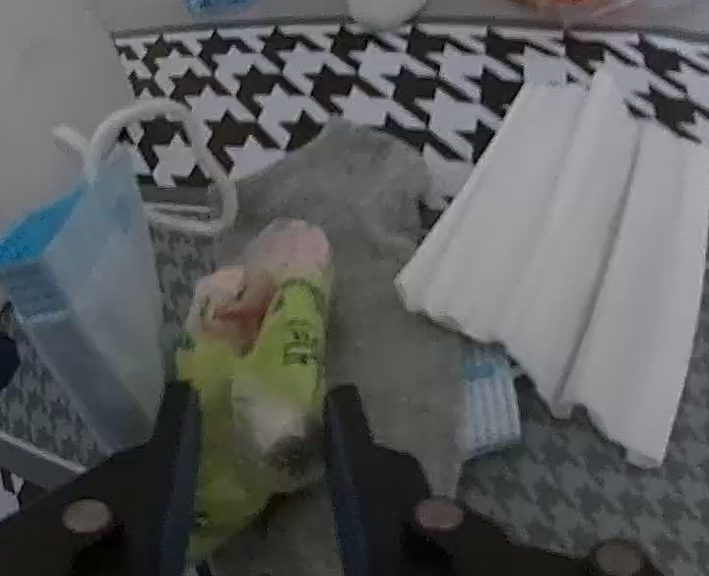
Is the camera more than 0.2 metres away from the surface at (470,292)? nope
Compute the norm of the vector from the grey sock at (359,204) to the green tissue packet at (261,352). I need it in metres. No need to be exact. Just the number. 0.07
which one closer to camera, the grey sock at (359,204) or the green tissue packet at (261,352)? green tissue packet
Checking: how far is the surface at (690,148) from my camera right now? I need it in metres. No need to be exact. Just the number. 0.19
The surface at (665,80) vs the surface at (221,566): is the first one farther from the camera? yep
Looking at this photo, what's the depth of the surface at (20,294)? I need it in metres. No need to be exact. Just the number. 0.09
